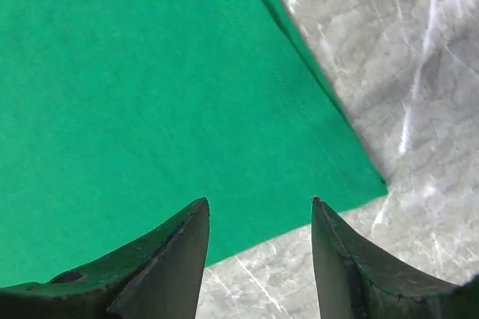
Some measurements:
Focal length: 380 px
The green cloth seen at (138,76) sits 11.7 centimeters from the gripper's fingertips.
